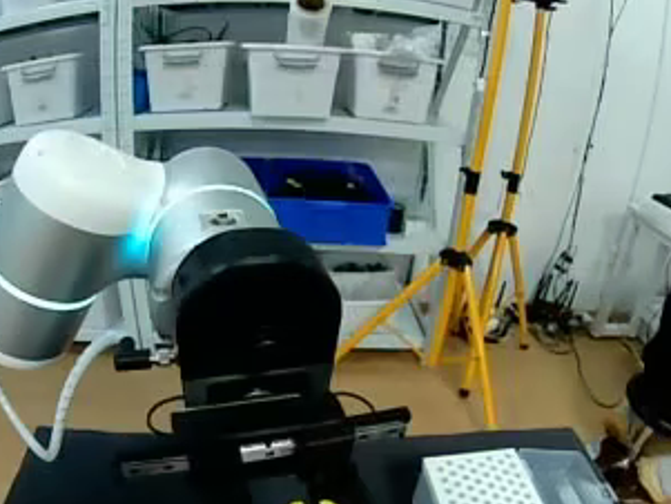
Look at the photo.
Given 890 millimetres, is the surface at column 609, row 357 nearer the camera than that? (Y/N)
N.
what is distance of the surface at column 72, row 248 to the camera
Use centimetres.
25.7
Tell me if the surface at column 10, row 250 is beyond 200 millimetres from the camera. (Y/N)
Y.
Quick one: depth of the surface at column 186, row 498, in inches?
15.8
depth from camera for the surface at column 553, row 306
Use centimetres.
235.8
